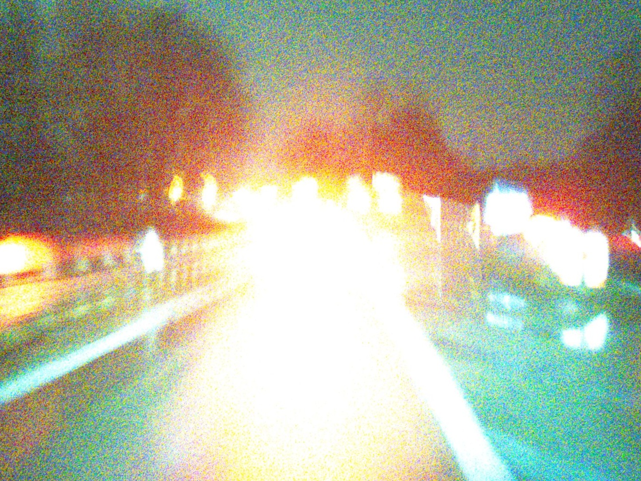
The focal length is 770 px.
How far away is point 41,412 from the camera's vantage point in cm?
638

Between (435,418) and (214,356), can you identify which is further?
(214,356)

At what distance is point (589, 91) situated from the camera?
17832mm

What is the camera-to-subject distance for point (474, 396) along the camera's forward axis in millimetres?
6962

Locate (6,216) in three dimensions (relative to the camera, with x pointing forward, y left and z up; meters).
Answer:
(38.01, 15.27, 1.12)

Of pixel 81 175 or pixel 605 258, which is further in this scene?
pixel 81 175

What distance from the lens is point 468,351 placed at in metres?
9.25

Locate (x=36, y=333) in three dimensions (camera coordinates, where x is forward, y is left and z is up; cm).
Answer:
(1073, 389, -121)

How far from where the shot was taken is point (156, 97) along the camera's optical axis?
1231 inches

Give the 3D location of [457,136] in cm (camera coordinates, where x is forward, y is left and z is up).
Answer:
(3254, -588, 426)

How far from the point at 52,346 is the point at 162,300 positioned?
5.27m

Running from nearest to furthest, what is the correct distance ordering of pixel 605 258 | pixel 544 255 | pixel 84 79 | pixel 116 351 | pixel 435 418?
1. pixel 435 418
2. pixel 116 351
3. pixel 605 258
4. pixel 544 255
5. pixel 84 79

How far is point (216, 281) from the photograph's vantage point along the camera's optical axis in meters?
20.5

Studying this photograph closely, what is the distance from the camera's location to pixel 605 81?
17.7 metres

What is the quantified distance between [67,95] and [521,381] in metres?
27.4

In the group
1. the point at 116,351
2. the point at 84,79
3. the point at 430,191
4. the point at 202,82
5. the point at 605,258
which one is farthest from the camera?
the point at 430,191

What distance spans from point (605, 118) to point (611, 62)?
1.24 m

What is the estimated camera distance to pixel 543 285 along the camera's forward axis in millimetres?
20614

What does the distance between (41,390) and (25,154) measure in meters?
26.2

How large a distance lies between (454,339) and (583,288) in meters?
9.15

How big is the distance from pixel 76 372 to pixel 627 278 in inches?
541

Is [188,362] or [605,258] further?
[605,258]

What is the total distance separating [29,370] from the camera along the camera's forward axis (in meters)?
8.27
